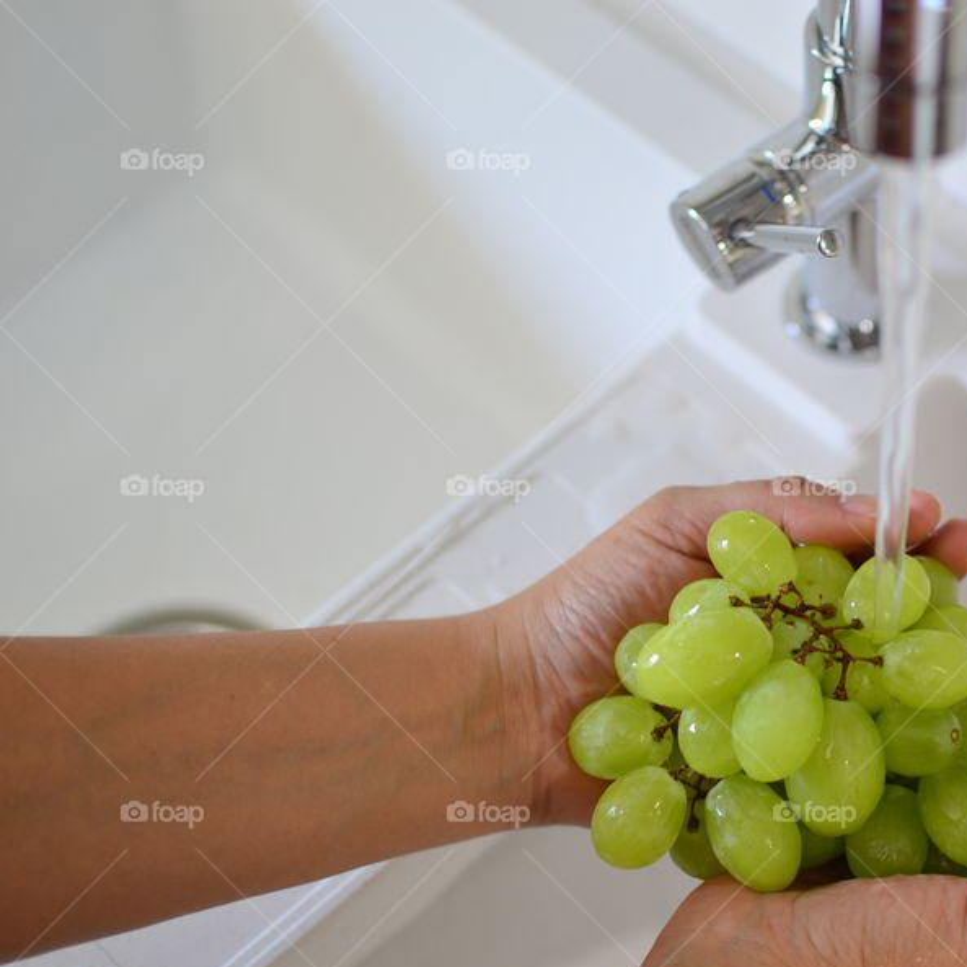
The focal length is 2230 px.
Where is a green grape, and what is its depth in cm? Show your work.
Location: (703, 657)
Endpoints: (636, 684), (768, 631)
Span in pixels = sqrt((768 - 636)^2 + (684 - 631)^2) = 142 px
True span ≈ 3.0 cm
Depth = focal length * true span / span in pixels = 2230 * 3.0 / 142 = 47.1 cm
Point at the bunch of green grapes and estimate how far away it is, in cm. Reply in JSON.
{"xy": [824, 723], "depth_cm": 47.5}
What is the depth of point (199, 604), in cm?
66.6
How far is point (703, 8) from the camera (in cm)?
65.3
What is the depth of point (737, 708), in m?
0.472
